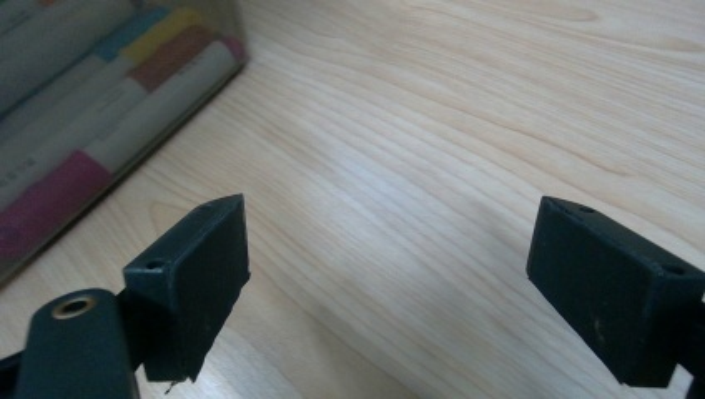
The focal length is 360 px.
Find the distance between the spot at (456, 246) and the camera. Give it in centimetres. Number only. 13.5
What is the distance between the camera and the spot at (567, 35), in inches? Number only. 7.5
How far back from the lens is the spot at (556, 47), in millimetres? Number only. 186
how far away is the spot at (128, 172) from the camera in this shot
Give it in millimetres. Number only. 167
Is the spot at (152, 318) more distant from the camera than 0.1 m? No.
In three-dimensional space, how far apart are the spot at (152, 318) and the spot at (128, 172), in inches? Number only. 5.1
